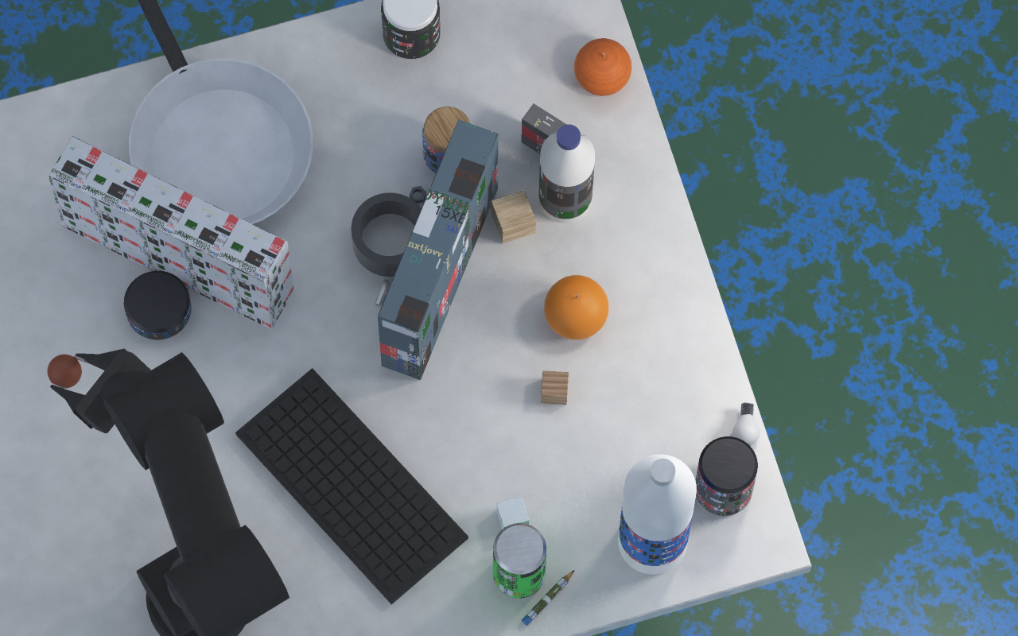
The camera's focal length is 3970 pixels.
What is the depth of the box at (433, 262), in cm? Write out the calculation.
Real size ≈ 33.7 cm
Edges: (390, 369), (487, 130)
Size in pixels = √((487 - 390)² + (369 - 130)²) = 258 px
Depth = focal length × real size / size in pixels = 3970 × 33.7 / 258 = 518.6 cm
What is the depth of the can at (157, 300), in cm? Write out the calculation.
Real size ≈ 8.9 cm
Edges: (157, 271), (157, 339)
Size in pixels = 339 - 271 = 68 px
Depth = focal length × real size / size in pixels = 3970 × 8.9 / 68 = 519.6 cm
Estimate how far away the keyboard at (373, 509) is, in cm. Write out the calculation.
Real size ≈ 30.1 cm
Edges: (273, 400), (429, 570)
Size in pixels = √((429 - 273)² + (570 - 400)²) = 231 px
Depth = focal length × real size / size in pixels = 3970 × 30.1 / 231 = 517.3 cm
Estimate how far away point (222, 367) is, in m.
5.111
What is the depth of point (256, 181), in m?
5.190
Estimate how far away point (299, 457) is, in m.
5.054
